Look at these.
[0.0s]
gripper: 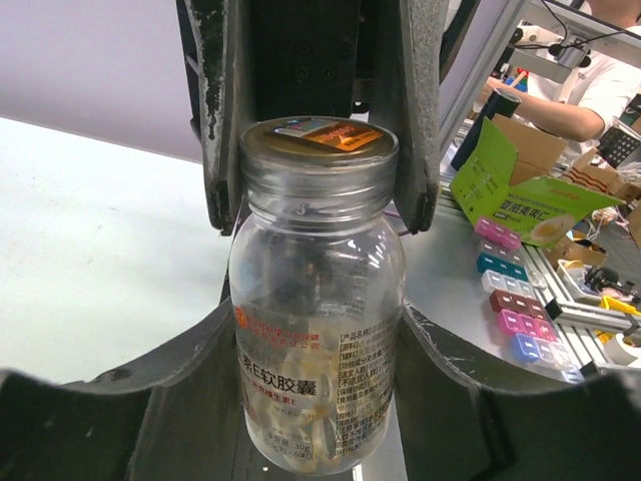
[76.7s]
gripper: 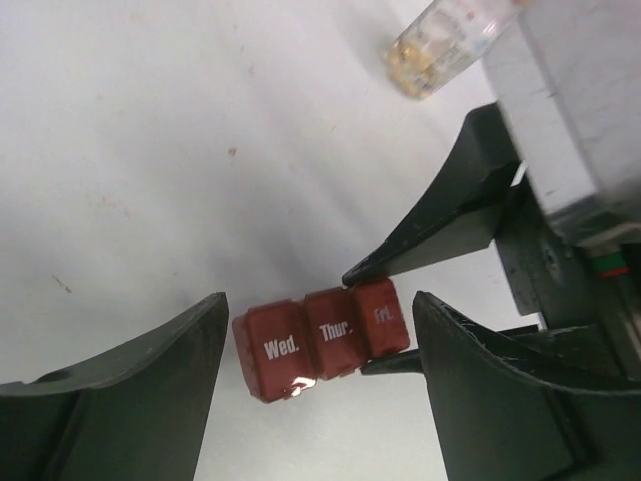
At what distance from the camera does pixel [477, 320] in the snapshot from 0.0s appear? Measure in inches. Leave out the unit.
24.3
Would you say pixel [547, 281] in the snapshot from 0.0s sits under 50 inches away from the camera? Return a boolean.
true
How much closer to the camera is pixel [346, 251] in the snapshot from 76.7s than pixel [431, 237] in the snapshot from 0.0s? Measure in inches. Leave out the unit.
20.2
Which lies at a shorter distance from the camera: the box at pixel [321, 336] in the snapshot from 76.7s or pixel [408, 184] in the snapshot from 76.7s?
box at pixel [321, 336] in the snapshot from 76.7s
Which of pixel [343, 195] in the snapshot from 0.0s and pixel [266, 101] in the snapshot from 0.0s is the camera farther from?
pixel [266, 101] in the snapshot from 0.0s
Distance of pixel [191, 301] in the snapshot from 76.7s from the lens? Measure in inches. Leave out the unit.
7.3
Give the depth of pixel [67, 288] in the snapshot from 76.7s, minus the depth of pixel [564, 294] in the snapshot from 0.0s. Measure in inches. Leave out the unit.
-23.4
